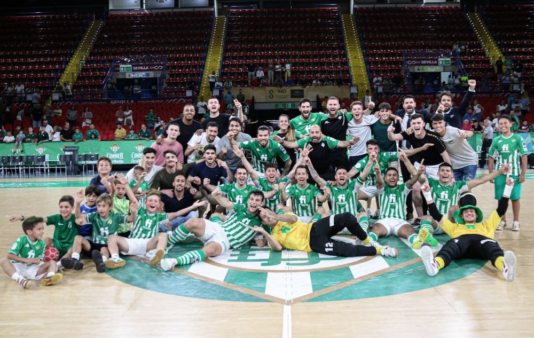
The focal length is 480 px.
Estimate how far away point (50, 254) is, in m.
5.99
